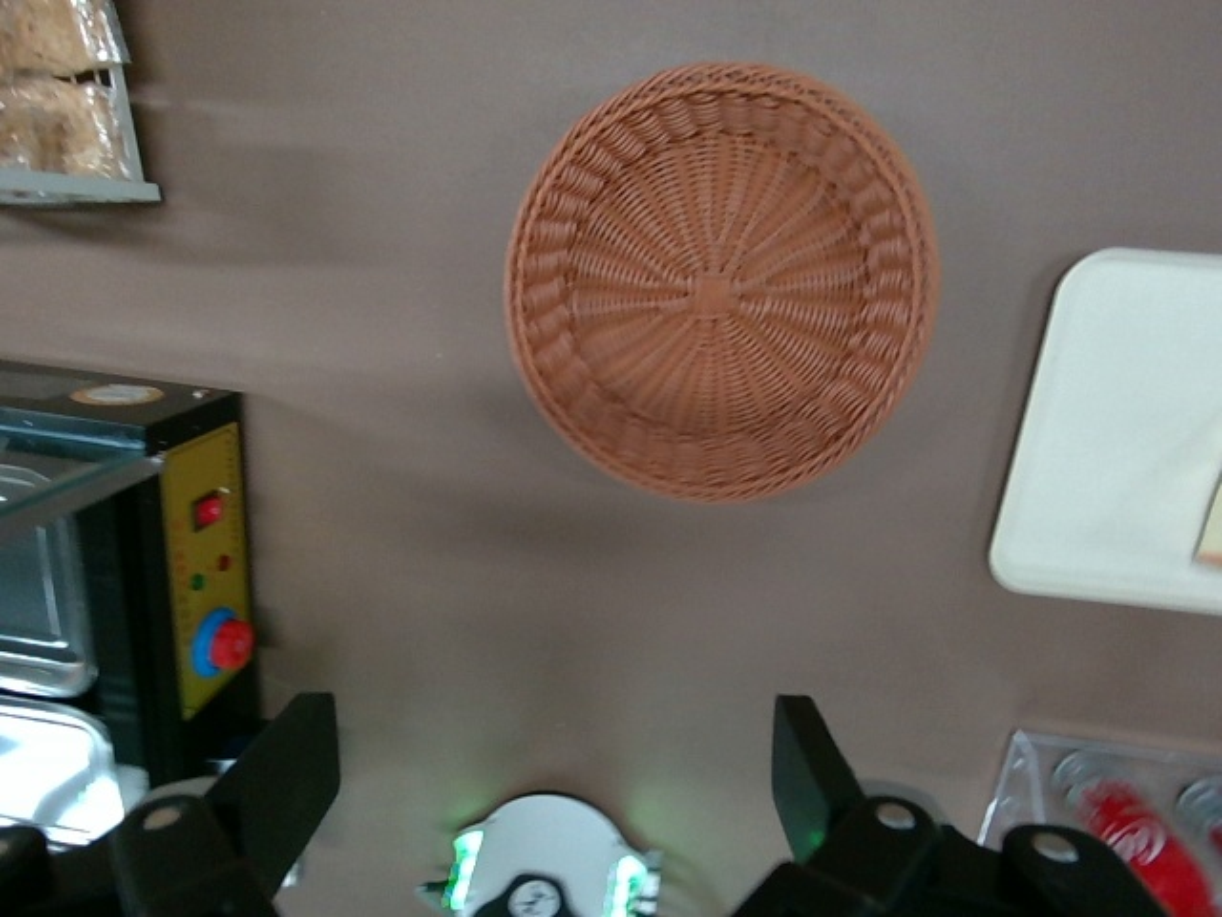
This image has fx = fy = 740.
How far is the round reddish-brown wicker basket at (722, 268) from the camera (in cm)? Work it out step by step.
Real size ≈ 29.1 cm
Opposite edges: (665, 494), (778, 69)
Size in the image = sqrt((778 - 665)^2 + (494 - 69)^2) = 440 px
Distance = focal length * real size / size in the image = 740 * 29.1 / 440 = 48.9 cm
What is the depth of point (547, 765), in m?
0.71
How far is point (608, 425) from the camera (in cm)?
56.9
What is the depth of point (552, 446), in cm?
61.1
